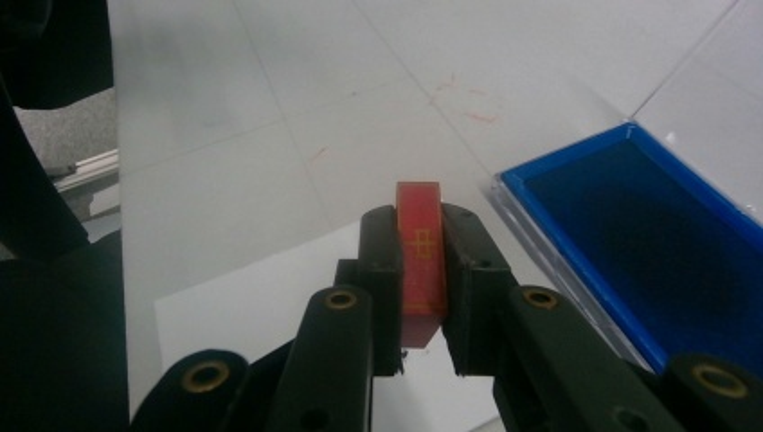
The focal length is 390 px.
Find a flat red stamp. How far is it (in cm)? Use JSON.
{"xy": [420, 261], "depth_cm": 9.1}
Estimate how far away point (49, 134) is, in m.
1.227
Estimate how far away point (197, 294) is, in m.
0.187
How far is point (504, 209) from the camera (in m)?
0.202
